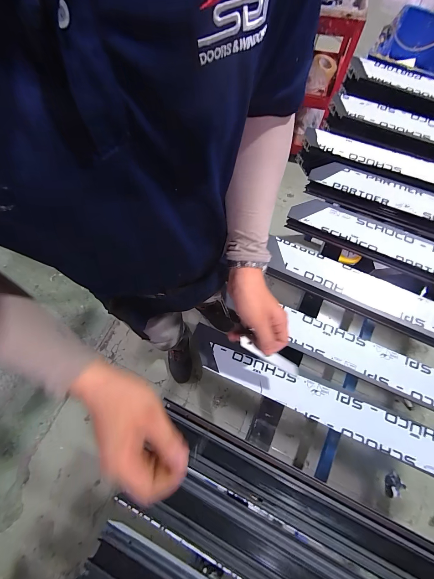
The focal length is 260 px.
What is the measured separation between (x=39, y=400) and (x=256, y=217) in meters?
1.491

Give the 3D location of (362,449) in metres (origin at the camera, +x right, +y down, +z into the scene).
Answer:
(0.669, 0.734, 1.197)

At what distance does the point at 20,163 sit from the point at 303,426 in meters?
1.411

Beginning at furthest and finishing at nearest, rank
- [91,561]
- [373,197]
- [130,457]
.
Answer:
[373,197] → [91,561] → [130,457]

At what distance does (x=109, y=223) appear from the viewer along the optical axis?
25.4 centimetres

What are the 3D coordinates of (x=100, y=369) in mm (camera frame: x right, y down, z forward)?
(-126, 86, 283)

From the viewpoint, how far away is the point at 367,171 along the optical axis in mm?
573

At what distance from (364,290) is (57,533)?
5.141 feet

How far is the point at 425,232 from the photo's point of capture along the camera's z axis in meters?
0.521

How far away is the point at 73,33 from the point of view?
0.136 m

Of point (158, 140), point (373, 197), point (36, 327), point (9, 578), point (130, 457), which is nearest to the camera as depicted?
point (158, 140)

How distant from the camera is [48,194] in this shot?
196mm

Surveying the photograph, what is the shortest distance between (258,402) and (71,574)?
3.453 feet

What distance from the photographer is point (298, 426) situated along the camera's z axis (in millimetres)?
1258

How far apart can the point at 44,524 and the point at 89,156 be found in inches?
63.70

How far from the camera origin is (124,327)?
4.517ft

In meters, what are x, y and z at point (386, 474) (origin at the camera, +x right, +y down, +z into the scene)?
(0.767, 0.837, 1.179)

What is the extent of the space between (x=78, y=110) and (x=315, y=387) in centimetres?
46.3

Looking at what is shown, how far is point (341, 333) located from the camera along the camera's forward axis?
0.464 meters

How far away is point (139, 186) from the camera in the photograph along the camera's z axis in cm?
23.0

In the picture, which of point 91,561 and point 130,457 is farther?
point 91,561

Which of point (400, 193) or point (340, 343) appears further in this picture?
point (400, 193)

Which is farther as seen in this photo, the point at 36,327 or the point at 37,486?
the point at 37,486
